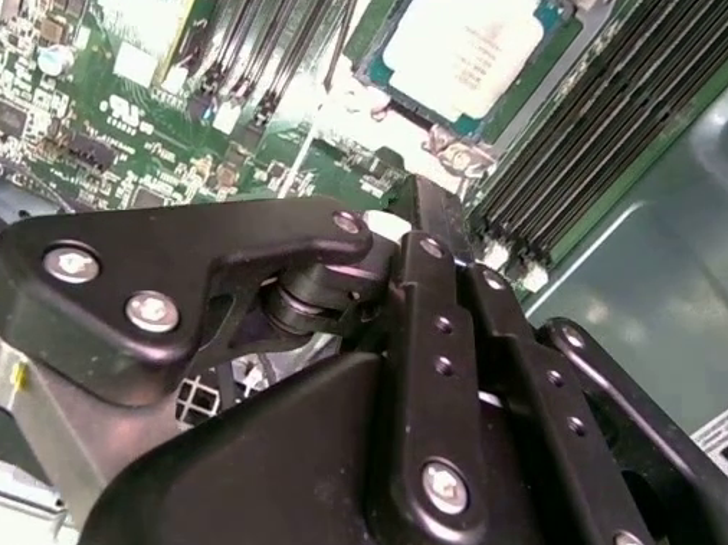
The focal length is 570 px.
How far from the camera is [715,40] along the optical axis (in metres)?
0.189

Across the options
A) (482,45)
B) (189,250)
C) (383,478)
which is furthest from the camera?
(482,45)

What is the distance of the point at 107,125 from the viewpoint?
222 millimetres

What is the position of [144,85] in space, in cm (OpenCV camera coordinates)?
(-8.2, -7.0, 21.2)

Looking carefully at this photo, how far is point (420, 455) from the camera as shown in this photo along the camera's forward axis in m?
0.068

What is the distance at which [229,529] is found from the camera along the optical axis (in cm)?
5.8

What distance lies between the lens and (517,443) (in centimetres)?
9.0

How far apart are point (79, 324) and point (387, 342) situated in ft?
0.155

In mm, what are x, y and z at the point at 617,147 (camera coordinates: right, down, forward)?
(98, -48, 214)

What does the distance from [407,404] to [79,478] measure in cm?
4.0

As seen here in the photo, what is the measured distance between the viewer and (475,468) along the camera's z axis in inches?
2.76

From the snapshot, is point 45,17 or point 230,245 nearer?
point 230,245

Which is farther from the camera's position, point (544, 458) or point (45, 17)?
point (45, 17)

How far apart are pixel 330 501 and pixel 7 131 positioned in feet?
0.737

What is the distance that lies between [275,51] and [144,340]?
15.5 cm

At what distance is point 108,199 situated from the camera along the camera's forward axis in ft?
0.793

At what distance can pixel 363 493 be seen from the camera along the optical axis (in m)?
0.069

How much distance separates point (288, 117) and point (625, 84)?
0.407 feet

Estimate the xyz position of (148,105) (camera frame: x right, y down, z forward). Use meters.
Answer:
(-0.082, -0.064, 0.216)

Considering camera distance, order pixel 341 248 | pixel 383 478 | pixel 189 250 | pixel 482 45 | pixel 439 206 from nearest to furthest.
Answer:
pixel 383 478
pixel 189 250
pixel 341 248
pixel 439 206
pixel 482 45

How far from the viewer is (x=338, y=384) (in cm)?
8.5

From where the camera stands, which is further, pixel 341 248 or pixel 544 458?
pixel 341 248

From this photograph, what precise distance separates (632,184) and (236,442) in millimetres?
205
